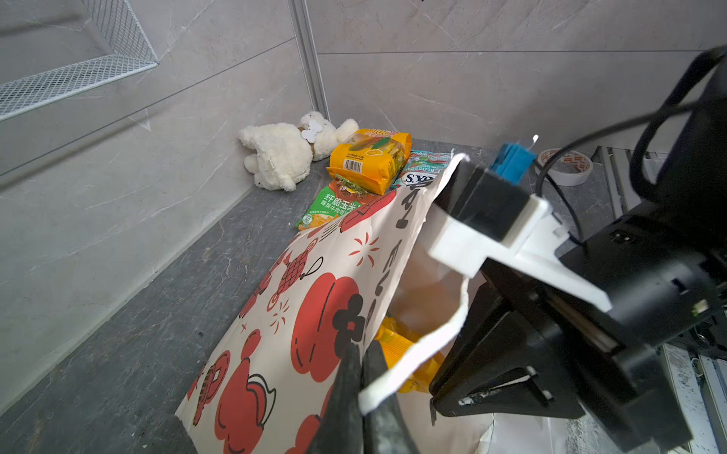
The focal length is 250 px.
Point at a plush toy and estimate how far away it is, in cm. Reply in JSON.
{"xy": [286, 145], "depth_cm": 55.5}
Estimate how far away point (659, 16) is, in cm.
41.7
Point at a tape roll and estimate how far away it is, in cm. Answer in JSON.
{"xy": [581, 163], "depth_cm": 50.9}
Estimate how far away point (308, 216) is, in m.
0.484
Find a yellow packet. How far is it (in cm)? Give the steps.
Location: (369, 159)
Opposite edges: (341, 144), (401, 167)
Apparent size = sqrt((401 - 341)**2 + (167 - 144)**2) = 64 px
True size ~ 14.4 cm
Depth = focal length * true size / apparent size = 250 * 14.4 / 64 = 56.2 cm
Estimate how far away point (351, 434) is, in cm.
6.1
